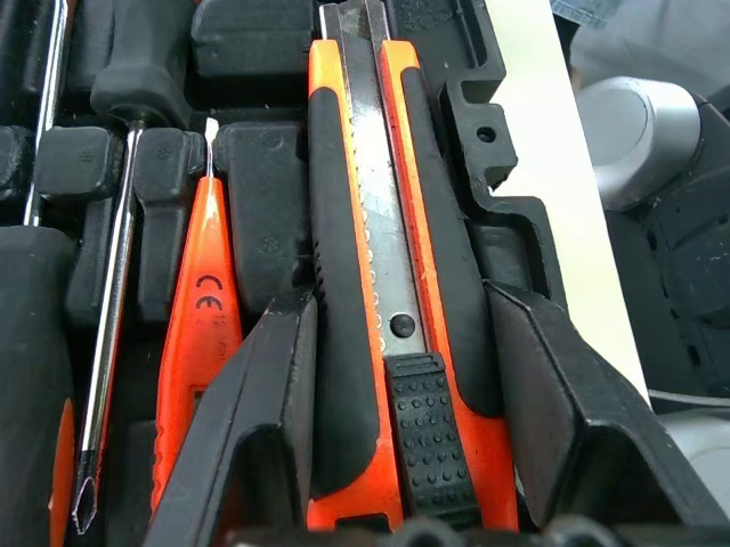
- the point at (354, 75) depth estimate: 0.122 m.
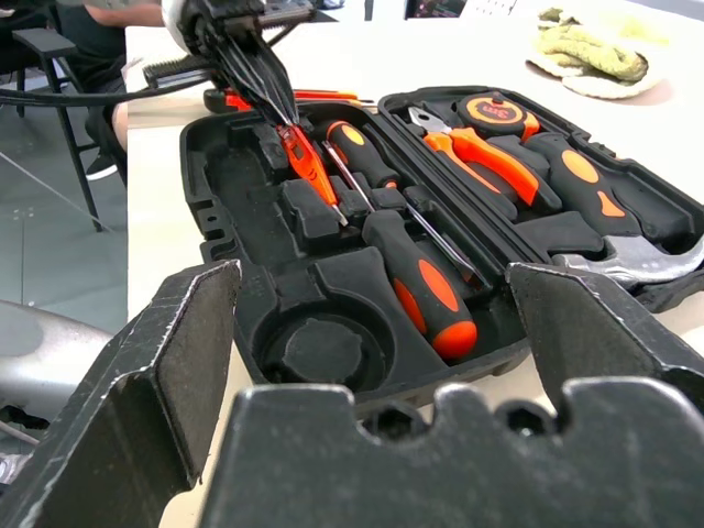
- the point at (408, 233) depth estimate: 0.253 m.
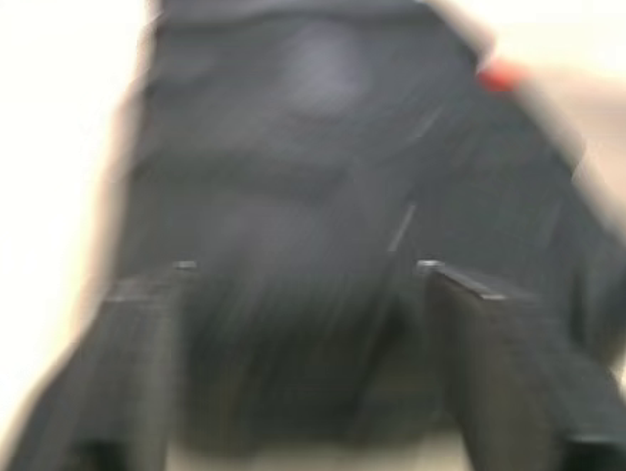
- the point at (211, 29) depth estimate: 0.218 m.
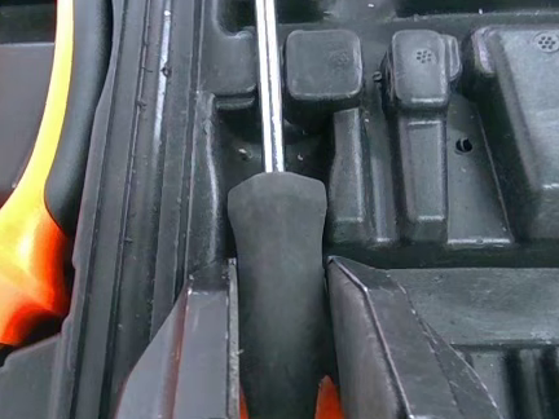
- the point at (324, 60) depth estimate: 0.119 m.
